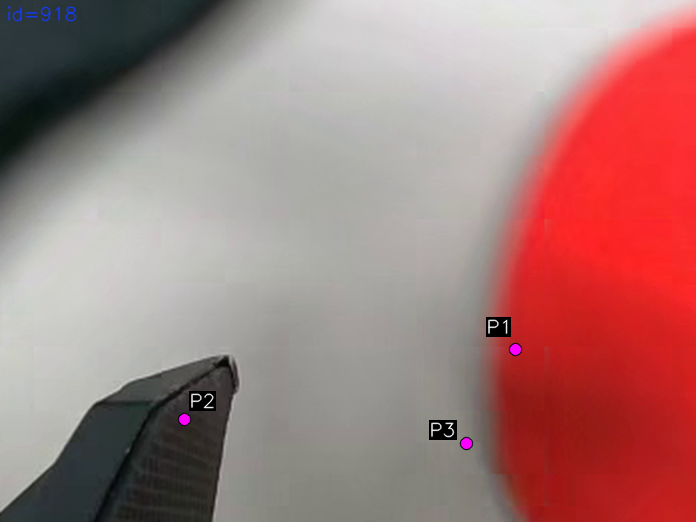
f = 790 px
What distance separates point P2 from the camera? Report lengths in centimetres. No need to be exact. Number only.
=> 9
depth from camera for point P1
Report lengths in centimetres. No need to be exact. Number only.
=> 17
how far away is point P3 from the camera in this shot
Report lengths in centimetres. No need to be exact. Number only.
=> 17
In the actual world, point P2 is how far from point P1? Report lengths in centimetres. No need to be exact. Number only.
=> 10
